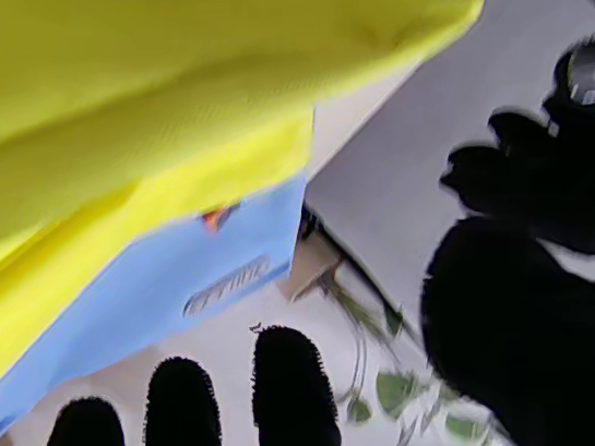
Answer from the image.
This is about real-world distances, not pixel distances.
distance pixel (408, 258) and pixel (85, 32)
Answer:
~984 millimetres
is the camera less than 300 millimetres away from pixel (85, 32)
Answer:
yep
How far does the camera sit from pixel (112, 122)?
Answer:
~126 millimetres
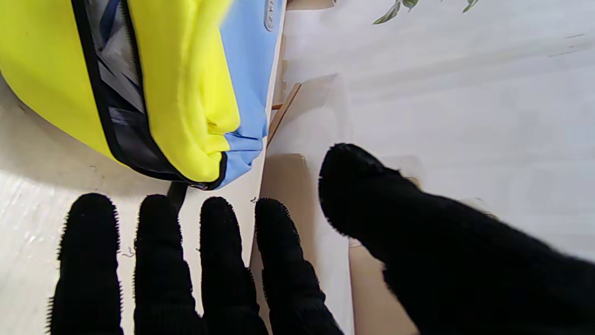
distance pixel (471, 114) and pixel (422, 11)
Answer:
~323 millimetres
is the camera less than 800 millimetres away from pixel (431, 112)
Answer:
yep
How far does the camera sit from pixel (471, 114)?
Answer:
~600 millimetres
